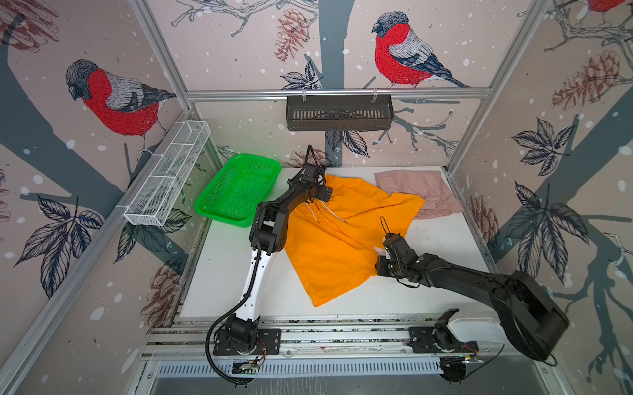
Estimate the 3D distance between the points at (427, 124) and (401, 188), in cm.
30.7
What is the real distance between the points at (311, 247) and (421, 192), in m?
0.56
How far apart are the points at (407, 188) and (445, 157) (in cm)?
30.3
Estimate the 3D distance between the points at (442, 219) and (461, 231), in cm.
8.5
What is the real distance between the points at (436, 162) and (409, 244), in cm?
50.3
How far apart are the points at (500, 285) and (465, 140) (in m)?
0.81
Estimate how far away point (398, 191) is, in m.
1.09
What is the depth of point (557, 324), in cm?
43.1
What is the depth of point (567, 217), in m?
0.65
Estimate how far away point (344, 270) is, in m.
0.89
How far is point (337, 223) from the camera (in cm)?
99.2
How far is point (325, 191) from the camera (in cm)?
103.0
